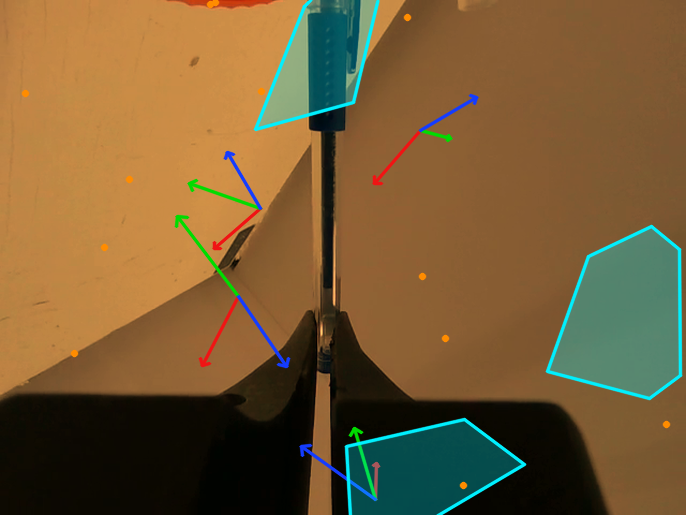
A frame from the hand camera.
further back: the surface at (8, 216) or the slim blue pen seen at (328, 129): surface at (8, 216)
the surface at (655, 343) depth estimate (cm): 39.8
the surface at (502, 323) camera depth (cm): 47.9
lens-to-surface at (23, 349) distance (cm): 37.3
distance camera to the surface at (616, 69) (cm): 33.4
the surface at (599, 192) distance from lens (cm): 37.4
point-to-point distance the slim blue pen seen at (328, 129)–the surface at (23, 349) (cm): 40.5
